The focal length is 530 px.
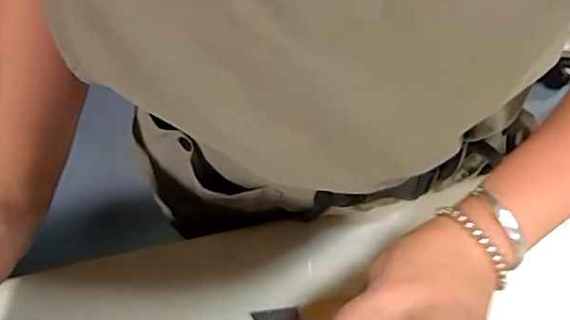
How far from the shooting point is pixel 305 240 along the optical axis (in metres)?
0.446

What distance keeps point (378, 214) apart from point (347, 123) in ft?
0.702

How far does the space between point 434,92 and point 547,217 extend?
0.159 meters

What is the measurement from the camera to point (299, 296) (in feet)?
1.394

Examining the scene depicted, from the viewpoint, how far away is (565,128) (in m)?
0.308

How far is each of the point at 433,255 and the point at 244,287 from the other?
18.2 cm

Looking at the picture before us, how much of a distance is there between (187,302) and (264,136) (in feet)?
0.723

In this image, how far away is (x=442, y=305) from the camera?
11.49 inches

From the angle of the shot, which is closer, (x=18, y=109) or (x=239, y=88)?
(x=239, y=88)

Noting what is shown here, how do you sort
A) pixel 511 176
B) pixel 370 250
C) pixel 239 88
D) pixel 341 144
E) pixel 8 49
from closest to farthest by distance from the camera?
pixel 239 88, pixel 341 144, pixel 511 176, pixel 8 49, pixel 370 250

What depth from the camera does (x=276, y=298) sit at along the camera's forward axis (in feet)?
1.404

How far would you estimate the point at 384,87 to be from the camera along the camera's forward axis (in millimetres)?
209

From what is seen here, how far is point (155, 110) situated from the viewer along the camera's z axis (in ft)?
0.955

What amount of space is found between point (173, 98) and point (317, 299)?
0.225m

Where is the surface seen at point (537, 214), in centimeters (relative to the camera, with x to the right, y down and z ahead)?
(15.1, 3.2, 31.4)

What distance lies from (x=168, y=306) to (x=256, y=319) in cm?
7.6

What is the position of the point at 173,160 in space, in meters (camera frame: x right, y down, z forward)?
(-0.093, 0.000, 0.452)

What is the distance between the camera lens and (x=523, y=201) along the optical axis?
315mm

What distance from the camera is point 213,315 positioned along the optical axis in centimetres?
43.0

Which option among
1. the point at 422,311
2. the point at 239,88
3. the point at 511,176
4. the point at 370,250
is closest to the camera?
the point at 239,88

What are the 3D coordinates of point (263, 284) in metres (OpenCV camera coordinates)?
(-0.017, 0.102, 0.437)

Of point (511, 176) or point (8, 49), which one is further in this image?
point (8, 49)

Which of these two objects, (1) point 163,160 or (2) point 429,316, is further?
(1) point 163,160
